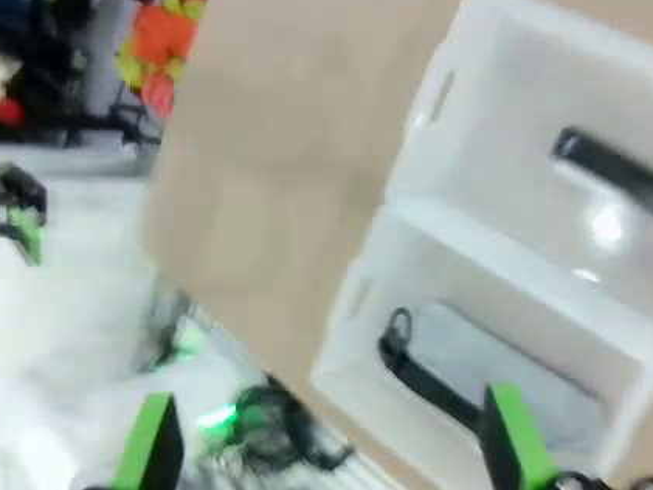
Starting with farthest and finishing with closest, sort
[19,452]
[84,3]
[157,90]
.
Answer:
1. [84,3]
2. [157,90]
3. [19,452]

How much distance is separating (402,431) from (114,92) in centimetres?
240.6

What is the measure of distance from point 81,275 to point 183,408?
121.7 cm

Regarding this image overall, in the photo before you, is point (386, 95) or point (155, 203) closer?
point (386, 95)

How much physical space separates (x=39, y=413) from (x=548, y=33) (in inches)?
30.61

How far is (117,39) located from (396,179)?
2.436 metres

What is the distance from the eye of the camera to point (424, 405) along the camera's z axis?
1.930ft

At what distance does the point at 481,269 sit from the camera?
536 millimetres

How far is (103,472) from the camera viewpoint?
691mm

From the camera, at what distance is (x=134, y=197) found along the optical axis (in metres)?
2.055

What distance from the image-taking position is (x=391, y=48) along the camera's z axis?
1.894 ft

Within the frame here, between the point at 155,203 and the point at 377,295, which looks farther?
the point at 155,203

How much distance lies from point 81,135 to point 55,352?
1.096m

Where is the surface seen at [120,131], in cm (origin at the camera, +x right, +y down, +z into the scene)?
(-81.8, -45.1, 210.3)

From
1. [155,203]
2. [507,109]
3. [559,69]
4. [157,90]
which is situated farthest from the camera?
[157,90]

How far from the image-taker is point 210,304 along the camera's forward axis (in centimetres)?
78.8

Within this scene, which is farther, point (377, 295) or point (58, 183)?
point (58, 183)

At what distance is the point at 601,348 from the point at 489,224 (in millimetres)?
159

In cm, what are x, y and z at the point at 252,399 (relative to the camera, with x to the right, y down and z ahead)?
(-12.2, 25.3, 89.6)

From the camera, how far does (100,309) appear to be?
2.020 m

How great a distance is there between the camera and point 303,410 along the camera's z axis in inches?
33.92

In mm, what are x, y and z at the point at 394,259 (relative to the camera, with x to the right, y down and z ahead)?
(70, 15, 572)

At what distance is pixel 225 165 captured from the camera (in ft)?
2.446
